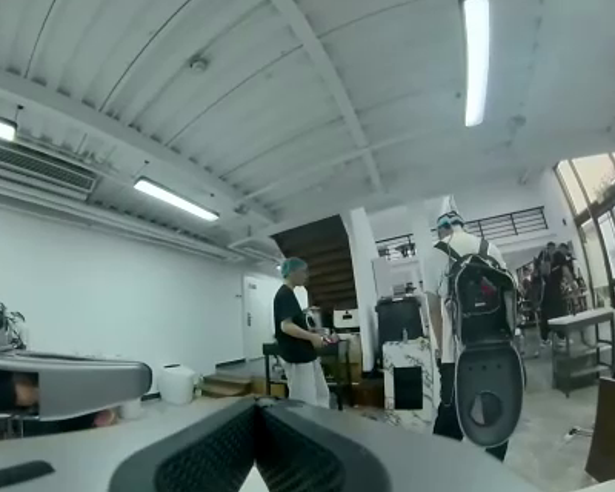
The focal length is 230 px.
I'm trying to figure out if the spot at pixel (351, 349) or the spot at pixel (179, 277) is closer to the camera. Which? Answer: spot at pixel (351, 349)
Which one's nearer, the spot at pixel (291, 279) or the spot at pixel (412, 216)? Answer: spot at pixel (291, 279)
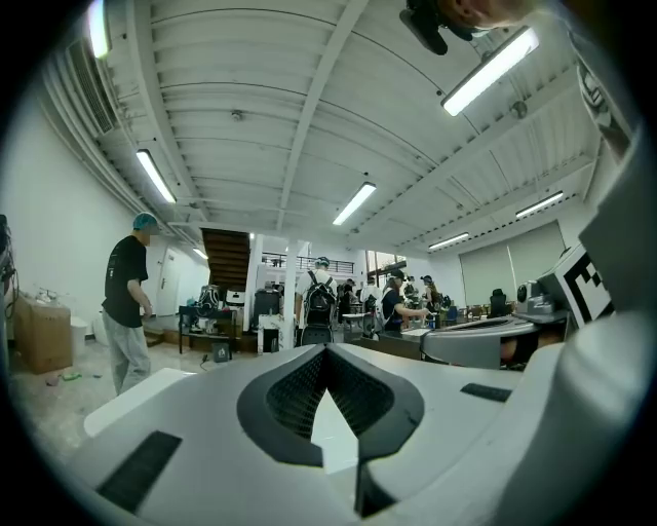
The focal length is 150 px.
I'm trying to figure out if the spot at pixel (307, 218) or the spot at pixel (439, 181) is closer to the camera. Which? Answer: spot at pixel (439, 181)
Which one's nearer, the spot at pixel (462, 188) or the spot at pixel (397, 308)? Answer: spot at pixel (397, 308)
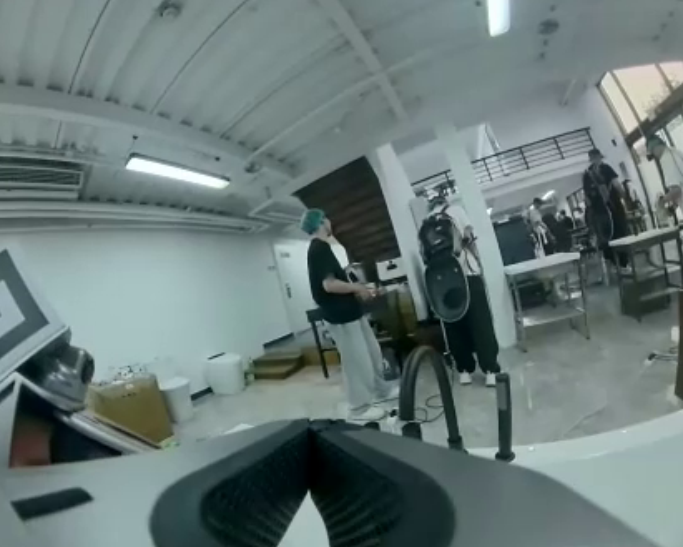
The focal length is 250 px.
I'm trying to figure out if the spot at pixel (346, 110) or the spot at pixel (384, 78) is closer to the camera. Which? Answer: spot at pixel (384, 78)
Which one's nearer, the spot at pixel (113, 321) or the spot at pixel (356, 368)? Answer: spot at pixel (356, 368)
